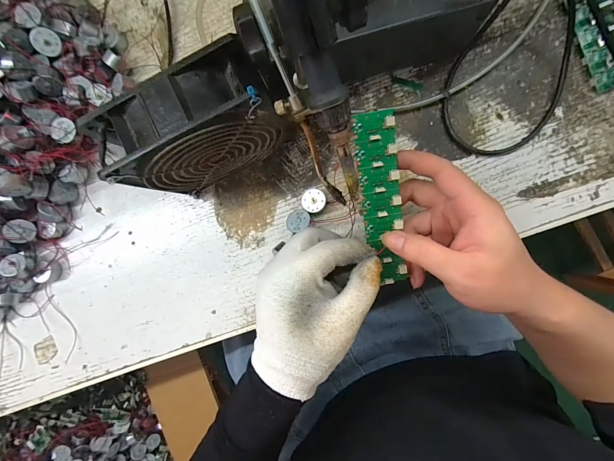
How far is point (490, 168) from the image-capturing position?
271 mm

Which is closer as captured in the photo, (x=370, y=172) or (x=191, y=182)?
(x=370, y=172)

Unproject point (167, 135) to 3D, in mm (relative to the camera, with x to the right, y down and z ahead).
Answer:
(-86, -58, 179)

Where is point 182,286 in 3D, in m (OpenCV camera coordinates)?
(-0.131, 0.059, 0.307)

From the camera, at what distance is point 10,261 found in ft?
0.969

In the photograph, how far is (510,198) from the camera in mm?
270

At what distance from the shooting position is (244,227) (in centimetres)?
29.8

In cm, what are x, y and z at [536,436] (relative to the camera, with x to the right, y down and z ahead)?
(20.0, 18.0, 25.4)

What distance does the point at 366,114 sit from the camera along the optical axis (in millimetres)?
217

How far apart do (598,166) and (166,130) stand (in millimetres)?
355

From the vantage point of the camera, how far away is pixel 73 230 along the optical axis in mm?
316

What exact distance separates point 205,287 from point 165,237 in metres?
0.067

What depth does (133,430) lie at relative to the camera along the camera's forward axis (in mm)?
499

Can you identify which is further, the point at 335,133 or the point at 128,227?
the point at 128,227

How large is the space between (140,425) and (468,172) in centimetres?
63.9

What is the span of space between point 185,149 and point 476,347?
1.306 feet

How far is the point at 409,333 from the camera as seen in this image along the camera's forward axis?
36.8 centimetres

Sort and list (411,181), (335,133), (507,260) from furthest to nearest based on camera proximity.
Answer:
(411,181), (507,260), (335,133)

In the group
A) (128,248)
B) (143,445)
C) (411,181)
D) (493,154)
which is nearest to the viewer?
(411,181)

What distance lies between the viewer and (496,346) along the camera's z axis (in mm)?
390

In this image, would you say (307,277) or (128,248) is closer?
(307,277)

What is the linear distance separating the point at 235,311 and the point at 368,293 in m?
0.155

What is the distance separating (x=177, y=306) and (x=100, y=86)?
238 millimetres
